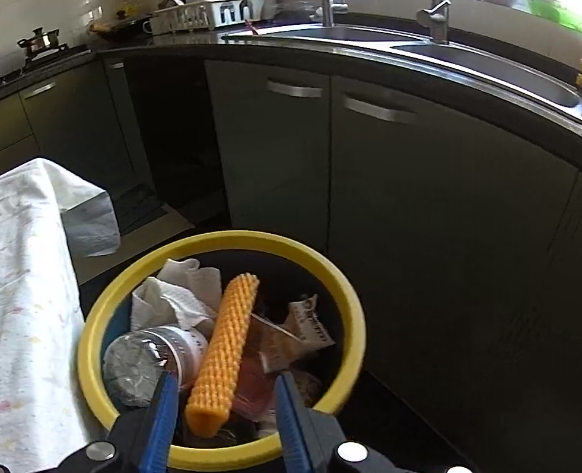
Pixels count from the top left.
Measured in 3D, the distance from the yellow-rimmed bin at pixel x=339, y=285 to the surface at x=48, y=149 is 154 cm.
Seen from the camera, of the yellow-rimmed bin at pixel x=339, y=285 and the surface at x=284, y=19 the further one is the surface at x=284, y=19.
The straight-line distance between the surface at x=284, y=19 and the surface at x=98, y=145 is 98 cm.
